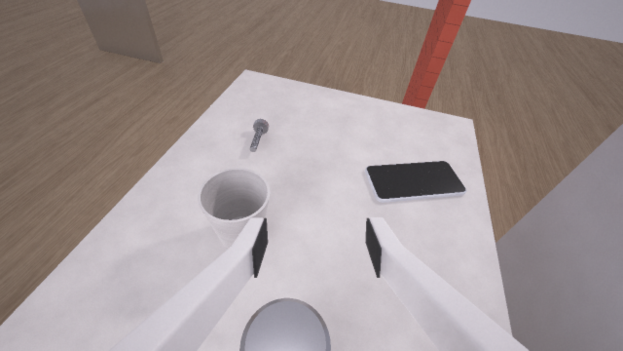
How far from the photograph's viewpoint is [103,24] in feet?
7.259

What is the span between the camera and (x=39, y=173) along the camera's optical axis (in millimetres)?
1480

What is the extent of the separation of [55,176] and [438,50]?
1872 mm

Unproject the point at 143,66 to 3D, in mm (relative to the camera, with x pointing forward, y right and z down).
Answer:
(2270, -1316, -851)

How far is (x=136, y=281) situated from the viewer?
1.142 ft

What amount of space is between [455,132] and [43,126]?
2.204 metres

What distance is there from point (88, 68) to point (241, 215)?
8.293ft

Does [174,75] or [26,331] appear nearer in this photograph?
[26,331]

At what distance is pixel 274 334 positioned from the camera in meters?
0.211

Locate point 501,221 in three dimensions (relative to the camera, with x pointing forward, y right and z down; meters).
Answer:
(1.507, 0.990, 0.241)

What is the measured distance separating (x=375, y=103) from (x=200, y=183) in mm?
416

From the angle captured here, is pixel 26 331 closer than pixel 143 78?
Yes

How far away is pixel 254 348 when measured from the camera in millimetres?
204

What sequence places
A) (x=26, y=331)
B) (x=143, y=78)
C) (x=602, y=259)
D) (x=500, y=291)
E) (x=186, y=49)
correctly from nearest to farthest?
(x=26, y=331)
(x=500, y=291)
(x=602, y=259)
(x=143, y=78)
(x=186, y=49)

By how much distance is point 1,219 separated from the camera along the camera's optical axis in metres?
1.287

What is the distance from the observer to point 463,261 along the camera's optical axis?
40.2 centimetres

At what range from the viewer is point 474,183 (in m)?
0.508
